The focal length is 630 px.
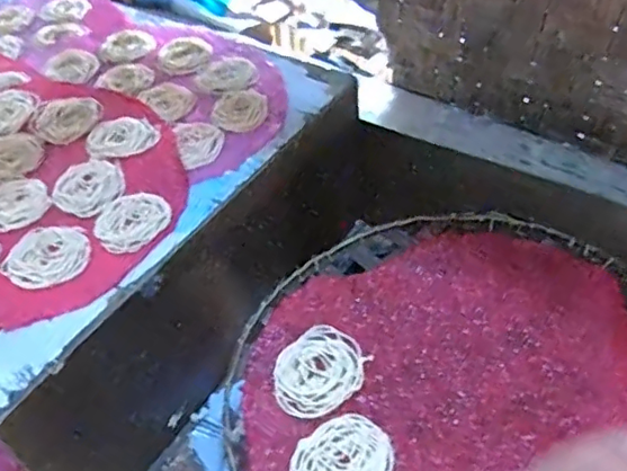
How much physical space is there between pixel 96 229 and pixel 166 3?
71.6 centimetres

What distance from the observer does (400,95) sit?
0.970 meters

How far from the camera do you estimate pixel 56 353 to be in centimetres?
50.5

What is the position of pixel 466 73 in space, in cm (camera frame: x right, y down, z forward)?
(21.9, -23.1, 90.6)

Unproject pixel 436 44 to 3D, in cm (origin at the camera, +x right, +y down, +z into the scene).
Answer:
(17.4, -27.0, 89.6)

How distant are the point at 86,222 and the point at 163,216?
0.075 meters

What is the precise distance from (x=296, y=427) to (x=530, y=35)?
23.25 inches

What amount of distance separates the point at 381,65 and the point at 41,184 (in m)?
0.594

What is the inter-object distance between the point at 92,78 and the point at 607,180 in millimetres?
664

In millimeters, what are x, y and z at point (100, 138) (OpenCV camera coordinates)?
(-227, -104, 676)

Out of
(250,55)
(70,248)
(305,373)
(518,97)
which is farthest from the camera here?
(518,97)

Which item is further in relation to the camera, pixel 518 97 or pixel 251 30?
pixel 251 30

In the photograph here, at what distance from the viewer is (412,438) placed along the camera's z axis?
1.546 ft

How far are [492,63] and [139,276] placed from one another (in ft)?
1.890

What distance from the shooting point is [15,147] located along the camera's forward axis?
684 millimetres

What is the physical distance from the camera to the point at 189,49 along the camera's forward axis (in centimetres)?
80.8

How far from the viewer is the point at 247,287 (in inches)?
27.50

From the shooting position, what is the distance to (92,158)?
653mm

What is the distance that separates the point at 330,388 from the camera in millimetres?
499

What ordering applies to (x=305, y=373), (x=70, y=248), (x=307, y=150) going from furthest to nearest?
(x=307, y=150) > (x=70, y=248) > (x=305, y=373)

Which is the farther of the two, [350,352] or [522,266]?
[522,266]

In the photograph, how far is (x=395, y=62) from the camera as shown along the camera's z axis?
964mm

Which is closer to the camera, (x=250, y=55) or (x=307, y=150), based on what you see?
(x=307, y=150)
